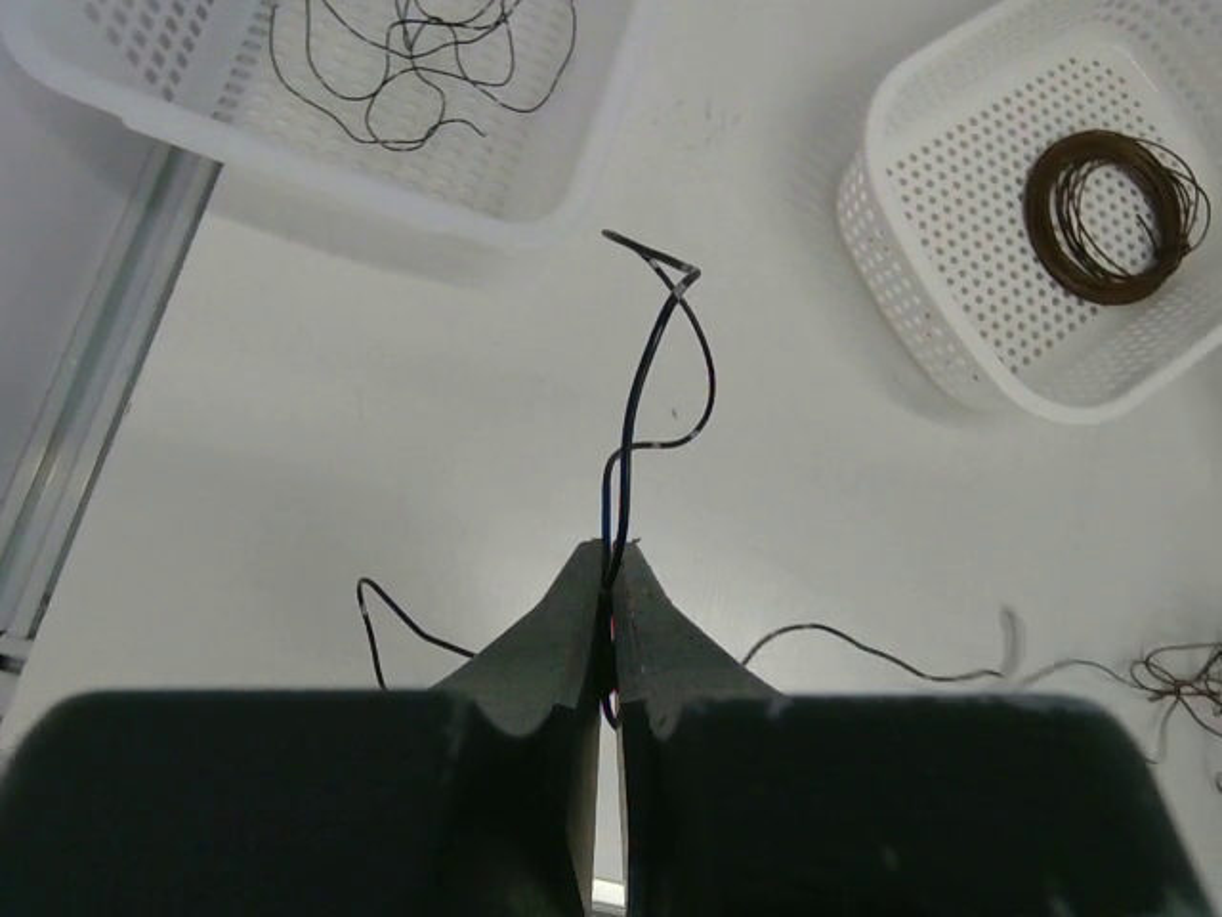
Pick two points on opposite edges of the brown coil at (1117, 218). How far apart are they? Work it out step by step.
Real size ~ 12.7 cm
Edge pixels: (1049, 149), (1173, 274)
Size in pixels = sqrt((1173 - 1049)**2 + (274 - 149)**2) = 176 px
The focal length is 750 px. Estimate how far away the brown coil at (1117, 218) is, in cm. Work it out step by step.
Depth = focal length * real size / size in pixels = 750 * 12.7 / 176 = 54.1 cm
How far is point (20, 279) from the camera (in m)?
0.39
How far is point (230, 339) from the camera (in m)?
0.42
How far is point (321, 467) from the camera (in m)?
0.42
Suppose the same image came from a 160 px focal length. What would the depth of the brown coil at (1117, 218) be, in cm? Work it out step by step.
Depth = focal length * real size / size in pixels = 160 * 12.7 / 176 = 11.5 cm
